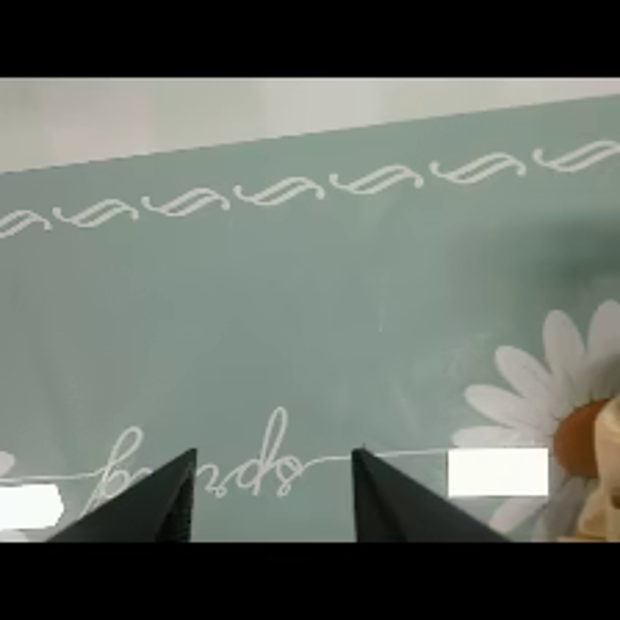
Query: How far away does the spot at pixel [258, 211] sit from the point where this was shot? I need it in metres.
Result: 0.252m.
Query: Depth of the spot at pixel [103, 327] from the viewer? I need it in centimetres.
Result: 27.6cm.
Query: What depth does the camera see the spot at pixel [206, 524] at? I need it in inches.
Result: 12.1in.
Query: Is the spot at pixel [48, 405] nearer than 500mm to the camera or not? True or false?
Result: True.
